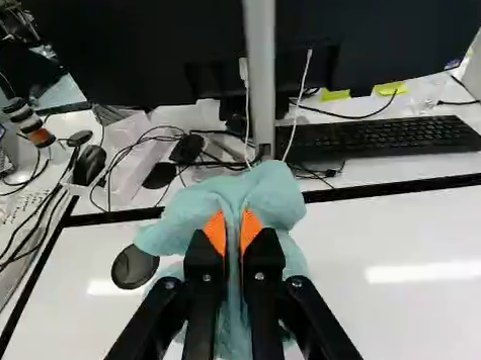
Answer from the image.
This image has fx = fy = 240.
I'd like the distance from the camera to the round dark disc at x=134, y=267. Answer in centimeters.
Around 42.4 cm.
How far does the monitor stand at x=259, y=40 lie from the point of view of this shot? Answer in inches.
The depth is 12.4 in.
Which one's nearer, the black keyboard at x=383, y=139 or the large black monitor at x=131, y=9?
The large black monitor is closer to the camera.
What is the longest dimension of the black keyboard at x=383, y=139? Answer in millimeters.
389 mm or so.
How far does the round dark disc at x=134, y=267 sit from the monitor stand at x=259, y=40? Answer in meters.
Approximately 0.408 m.
